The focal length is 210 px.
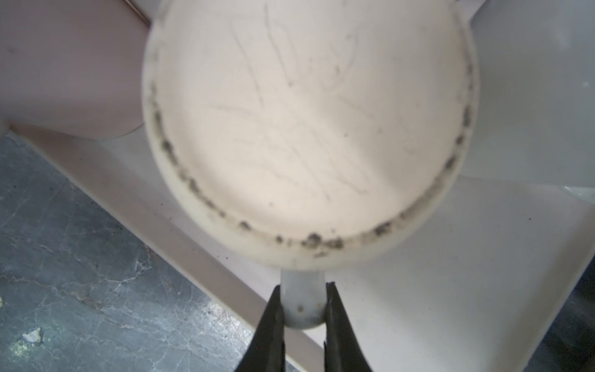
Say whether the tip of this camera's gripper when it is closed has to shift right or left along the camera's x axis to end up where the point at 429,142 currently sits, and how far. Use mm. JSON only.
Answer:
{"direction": "right", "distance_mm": 29}

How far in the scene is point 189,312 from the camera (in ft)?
0.435

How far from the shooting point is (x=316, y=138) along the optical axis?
1.81 inches

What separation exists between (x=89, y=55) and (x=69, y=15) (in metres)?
0.014

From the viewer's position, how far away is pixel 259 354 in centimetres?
6.1

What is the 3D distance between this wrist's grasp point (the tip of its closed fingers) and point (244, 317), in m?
0.050

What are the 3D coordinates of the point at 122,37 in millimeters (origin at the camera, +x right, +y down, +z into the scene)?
(-88, -64, 101)

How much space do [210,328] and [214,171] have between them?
0.133 metres

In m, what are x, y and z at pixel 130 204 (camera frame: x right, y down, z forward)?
(-0.105, 0.015, 0.126)

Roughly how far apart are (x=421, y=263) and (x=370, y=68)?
13.2 centimetres

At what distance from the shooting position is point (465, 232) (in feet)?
0.455

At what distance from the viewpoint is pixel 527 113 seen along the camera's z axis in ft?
0.234

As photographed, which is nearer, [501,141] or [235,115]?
[235,115]

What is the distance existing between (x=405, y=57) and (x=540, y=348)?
21.0 cm

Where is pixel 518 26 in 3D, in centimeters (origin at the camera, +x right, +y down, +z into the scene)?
(6.9, -4.6, 6.7)

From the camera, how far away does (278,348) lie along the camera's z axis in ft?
0.240

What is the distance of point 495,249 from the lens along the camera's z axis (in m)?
0.138

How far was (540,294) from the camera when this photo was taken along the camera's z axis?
0.441 ft

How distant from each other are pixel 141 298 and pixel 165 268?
22mm

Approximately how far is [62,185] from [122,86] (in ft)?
0.260

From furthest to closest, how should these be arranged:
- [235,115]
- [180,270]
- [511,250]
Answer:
[511,250]
[180,270]
[235,115]

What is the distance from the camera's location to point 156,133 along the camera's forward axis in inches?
1.64

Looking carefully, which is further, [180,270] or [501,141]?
[180,270]

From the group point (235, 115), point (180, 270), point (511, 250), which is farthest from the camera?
point (511, 250)

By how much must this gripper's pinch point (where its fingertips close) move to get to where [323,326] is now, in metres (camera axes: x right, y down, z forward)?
(0.013, 0.037, 0.038)

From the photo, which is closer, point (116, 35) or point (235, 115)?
point (235, 115)

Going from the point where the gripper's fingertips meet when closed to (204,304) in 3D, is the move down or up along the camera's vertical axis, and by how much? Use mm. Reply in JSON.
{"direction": "down", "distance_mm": 24}
